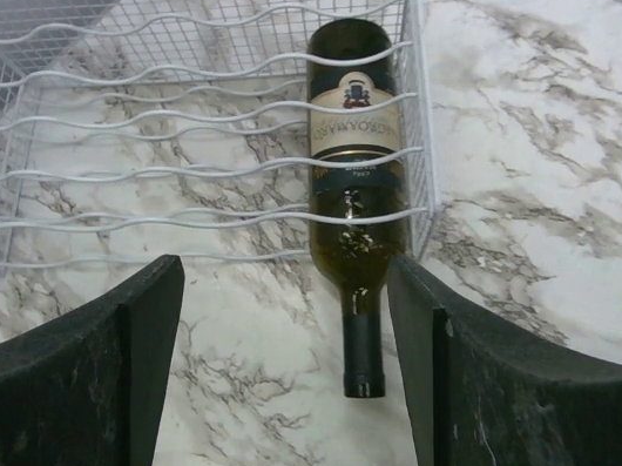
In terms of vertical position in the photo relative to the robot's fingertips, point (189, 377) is further down.
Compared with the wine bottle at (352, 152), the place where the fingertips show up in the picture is lower.
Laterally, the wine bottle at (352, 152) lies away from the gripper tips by 4.0 cm right.
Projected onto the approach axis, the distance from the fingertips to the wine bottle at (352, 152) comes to 18.7 cm.
